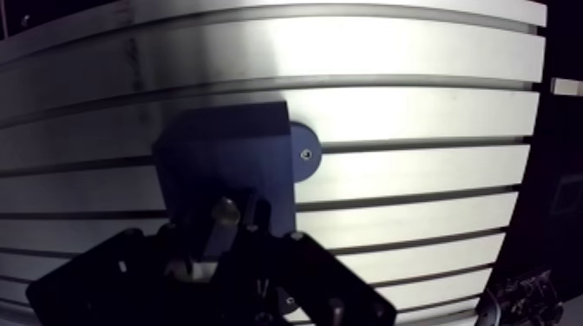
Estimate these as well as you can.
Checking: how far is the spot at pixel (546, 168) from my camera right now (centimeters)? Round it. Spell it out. One hundred thirty-seven centimetres.
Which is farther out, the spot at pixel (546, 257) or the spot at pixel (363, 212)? The spot at pixel (546, 257).
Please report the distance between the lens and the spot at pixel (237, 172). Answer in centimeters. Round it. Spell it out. Seventeen centimetres.
